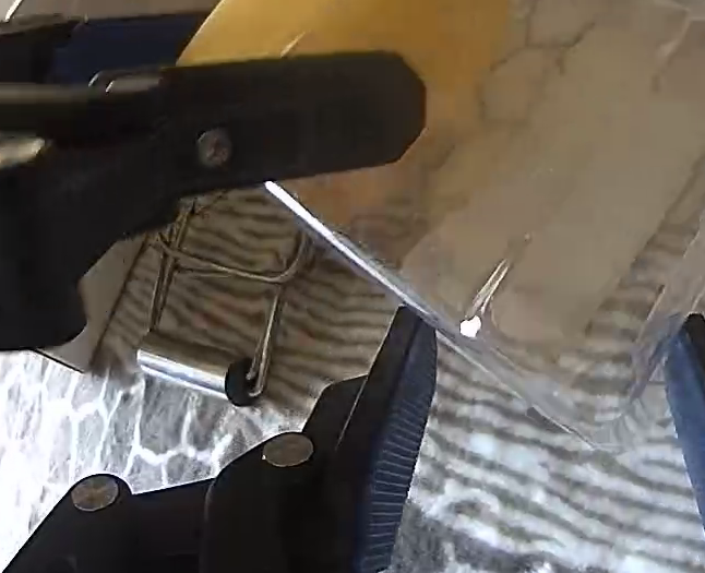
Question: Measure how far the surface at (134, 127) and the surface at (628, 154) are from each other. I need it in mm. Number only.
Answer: 81

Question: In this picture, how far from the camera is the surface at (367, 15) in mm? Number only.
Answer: 119

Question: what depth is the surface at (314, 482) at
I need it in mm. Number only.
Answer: 84

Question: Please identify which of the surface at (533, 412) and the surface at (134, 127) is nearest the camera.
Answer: surface at (134, 127)

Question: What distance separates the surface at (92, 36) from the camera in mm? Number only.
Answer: 145

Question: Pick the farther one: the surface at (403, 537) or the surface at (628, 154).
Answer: surface at (403, 537)

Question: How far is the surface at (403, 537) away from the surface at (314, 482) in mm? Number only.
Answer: 86

